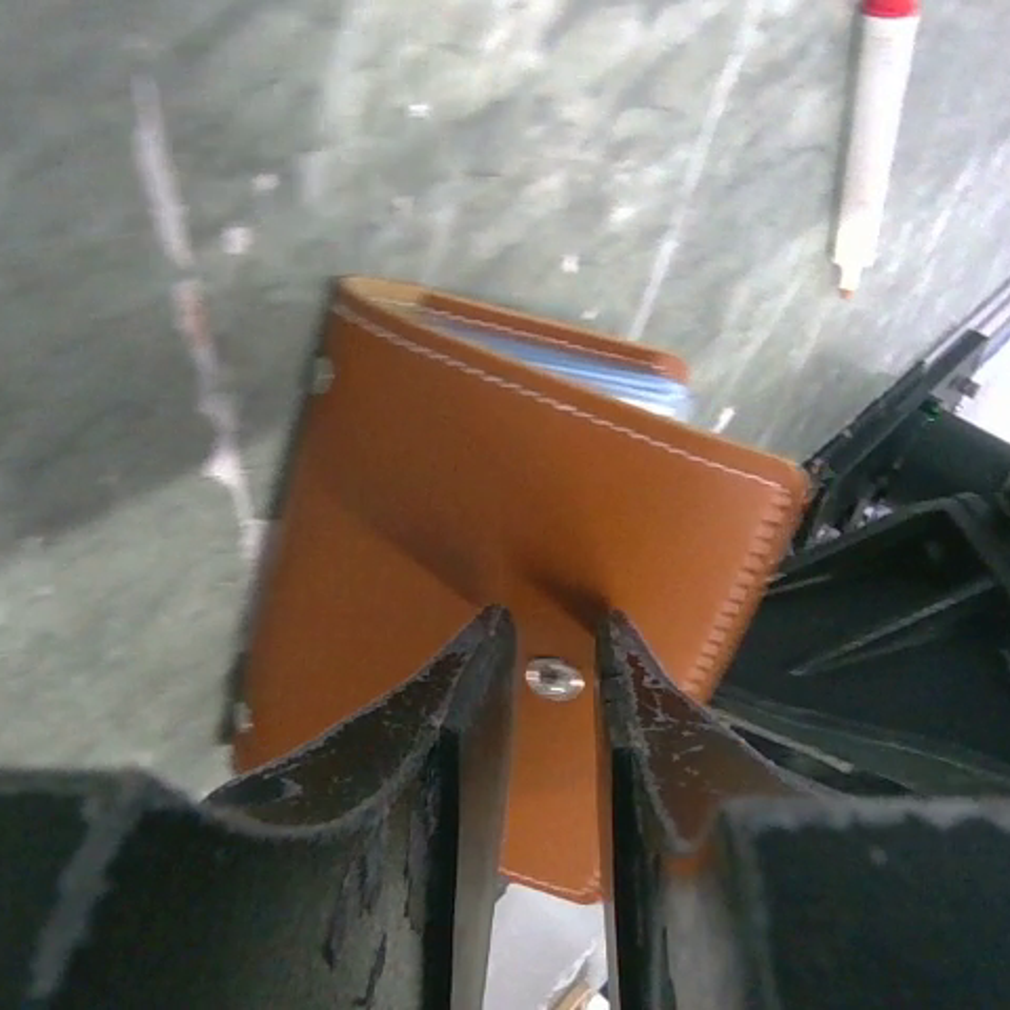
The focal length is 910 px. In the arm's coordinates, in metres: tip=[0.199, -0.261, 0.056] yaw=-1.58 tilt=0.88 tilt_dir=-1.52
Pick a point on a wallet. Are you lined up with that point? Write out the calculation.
Wallet: pixel (503, 478)
Spot straight below the gripper: (535, 603)
Offset right in the image ≈ 0.006 m, after correcting for the viewing angle (in raw pixels, the point is left of the landing spot)
Offset up in the image ≈ 0.017 m
Image right, in the arm's axes = (cos(yaw), sin(yaw)) = (cos(-1.58), sin(-1.58)) = (-0.009, -1.000)
Image up, in the arm's axes = (-sin(yaw), cos(yaw)) = (1.000, -0.009)
Move = offset right × image right + offset up × image up = 0.006 × (-0.009, -1.000) + 0.017 × (1.000, -0.009) = (0.017, -0.006) m
Target = tip + move = (0.199, -0.261) + (0.017, -0.006) = (0.216, -0.267) m
Distance to move = √(0.017² + (-0.006)²) = 0.018 m
Lined up (within 0.02 m)? 0.018 < 0.02, so yes
